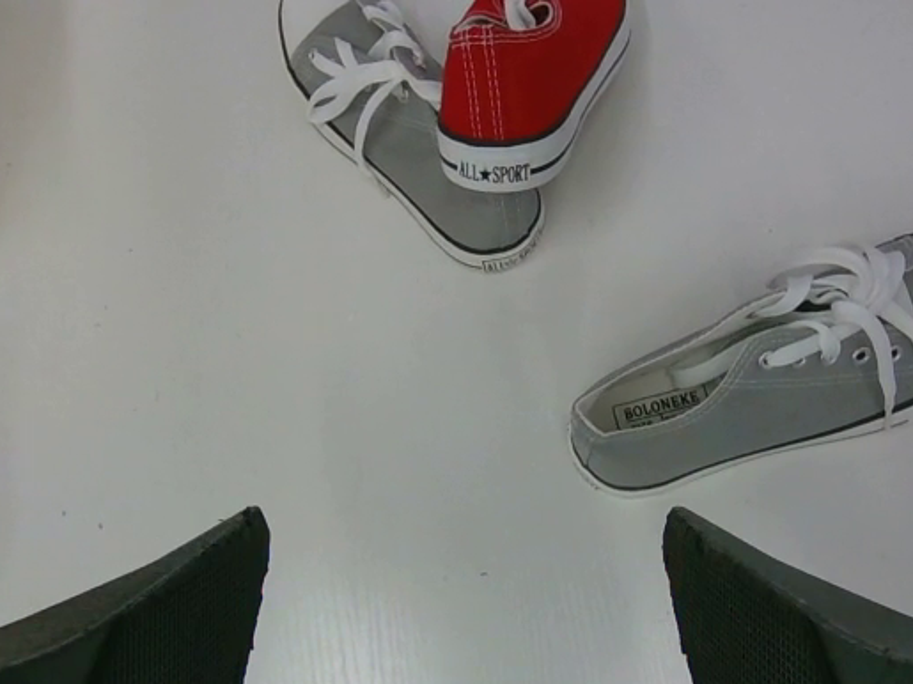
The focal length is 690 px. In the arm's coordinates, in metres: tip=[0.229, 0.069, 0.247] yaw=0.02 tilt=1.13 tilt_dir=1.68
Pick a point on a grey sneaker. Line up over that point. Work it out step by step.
Grey sneaker: at (866, 341)
Spot straight below the gripper: (544, 573)
Gap right in the image ≈ 0.157 m
Gap up in the image ≈ 0.100 m
Image right, in the arm's axes = (cos(yaw), sin(yaw)) = (cos(0.02), sin(0.02)) = (1.000, 0.020)
Image up, in the arm's axes = (-sin(yaw), cos(yaw)) = (-0.020, 1.000)
Move = gap right * image right + gap up * image up = 0.157 * (1.000, 0.020) + 0.100 * (-0.020, 1.000) = (0.155, 0.103) m
Target = tip + move = (0.229, 0.069) + (0.155, 0.103) = (0.384, 0.172) m
Distance to move = sqrt(0.155^2 + 0.103^2) = 0.186 m
Already lined up (within 0.02 m)? 0.186 >= 0.02, so no
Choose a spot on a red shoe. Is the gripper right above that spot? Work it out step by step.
Red shoe: at (530, 62)
Spot straight below the gripper: (544, 573)
Gap right in the image ≈ 0.011 m (measured parallel to the ground, though from here the point appears left of the landing spot)
Gap up in the image ≈ 0.215 m
Image right, in the arm's axes = (cos(yaw), sin(yaw)) = (cos(0.02), sin(0.02)) = (1.000, 0.020)
Image up, in the arm's axes = (-sin(yaw), cos(yaw)) = (-0.020, 1.000)
Move = gap right * image right + gap up * image up = 0.011 * (1.000, 0.020) + 0.215 * (-0.020, 1.000) = (0.007, 0.215) m
Target = tip + move = (0.229, 0.069) + (0.007, 0.215) = (0.236, 0.284) m
Distance to move = sqrt(0.007^2 + 0.215^2) = 0.215 m
Lined up (within 0.02 m)? 0.215 >= 0.02, so no
